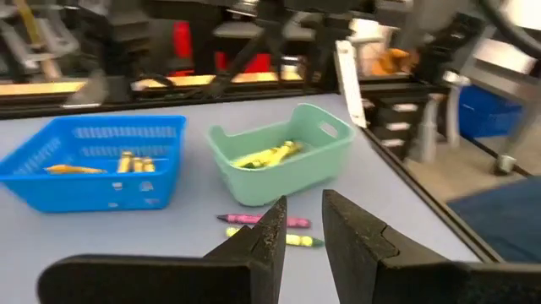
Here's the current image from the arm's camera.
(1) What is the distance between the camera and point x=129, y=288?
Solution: Looks like 1.4 inches.
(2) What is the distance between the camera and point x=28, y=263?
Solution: Looks like 8.9 inches.
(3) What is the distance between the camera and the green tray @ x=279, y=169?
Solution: Looks like 10.2 inches.
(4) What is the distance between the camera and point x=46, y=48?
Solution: Looks like 82.5 inches.
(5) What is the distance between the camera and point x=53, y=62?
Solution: Looks like 85.0 inches.
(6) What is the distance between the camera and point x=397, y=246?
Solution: Looks like 2.4 inches.
